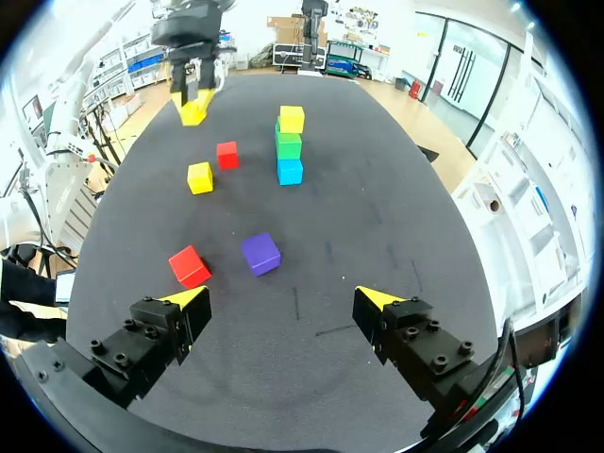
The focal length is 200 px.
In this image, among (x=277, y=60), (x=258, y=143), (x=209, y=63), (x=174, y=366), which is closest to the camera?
(x=174, y=366)

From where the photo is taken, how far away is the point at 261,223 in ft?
0.793

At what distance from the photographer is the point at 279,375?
147 mm

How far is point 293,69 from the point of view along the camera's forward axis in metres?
2.976

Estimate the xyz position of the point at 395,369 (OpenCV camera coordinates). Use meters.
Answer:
(0.116, 0.162, 0.147)

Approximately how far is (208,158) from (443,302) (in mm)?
418

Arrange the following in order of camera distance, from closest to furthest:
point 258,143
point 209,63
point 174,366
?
point 174,366
point 209,63
point 258,143

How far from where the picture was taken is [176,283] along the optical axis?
18.9 centimetres

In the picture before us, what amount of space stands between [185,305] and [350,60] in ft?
15.138

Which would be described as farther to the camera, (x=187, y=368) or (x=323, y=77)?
(x=323, y=77)

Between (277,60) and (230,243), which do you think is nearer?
(230,243)

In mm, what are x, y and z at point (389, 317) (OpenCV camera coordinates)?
(39, 38, 63)

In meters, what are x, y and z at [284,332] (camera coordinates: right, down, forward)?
(-0.004, 0.110, 0.173)

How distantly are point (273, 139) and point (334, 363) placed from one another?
35.3 centimetres

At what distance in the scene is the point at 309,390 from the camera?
13.8 centimetres

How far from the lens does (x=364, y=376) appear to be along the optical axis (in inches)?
5.74

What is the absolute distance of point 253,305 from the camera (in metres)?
0.186

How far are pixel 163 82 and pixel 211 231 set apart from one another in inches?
188.84

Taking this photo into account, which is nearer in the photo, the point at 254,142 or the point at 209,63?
the point at 209,63

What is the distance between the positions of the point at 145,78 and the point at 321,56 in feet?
12.580

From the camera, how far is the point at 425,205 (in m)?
0.280

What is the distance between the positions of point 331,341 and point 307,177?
22.1cm

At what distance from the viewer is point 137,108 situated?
7.125 feet
